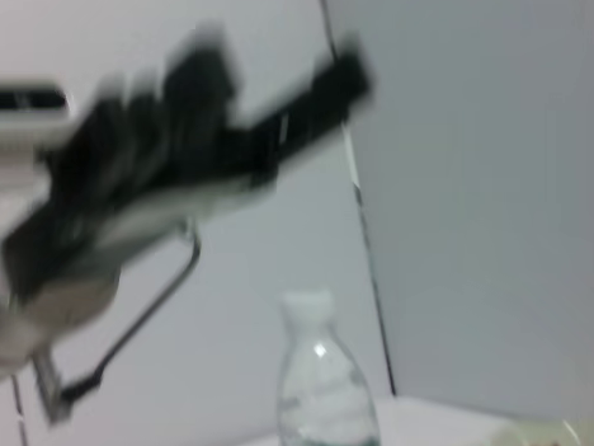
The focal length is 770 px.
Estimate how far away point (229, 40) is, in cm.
89.6
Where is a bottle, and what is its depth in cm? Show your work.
Pixel: (321, 402)
Edge pixels: (278, 390), (366, 381)
Size in pixels = √((366 - 278)² + (390 - 381)²) = 88 px
Physical size ≈ 5.3 cm
Depth = focal length · physical size / size in pixels = 770 · 5.3 / 88 = 46.4 cm
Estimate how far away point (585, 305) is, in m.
0.67
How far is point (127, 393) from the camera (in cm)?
79.3
